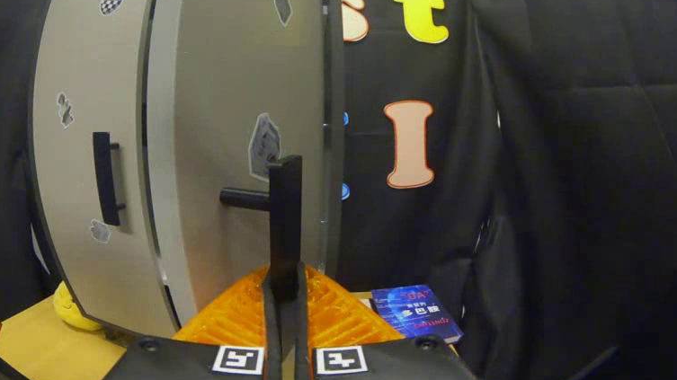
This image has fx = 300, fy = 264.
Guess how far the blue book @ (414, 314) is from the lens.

approximately 65.7 centimetres

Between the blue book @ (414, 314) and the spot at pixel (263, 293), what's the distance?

approximately 66.7 centimetres

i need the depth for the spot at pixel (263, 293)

approximately 11.3 centimetres

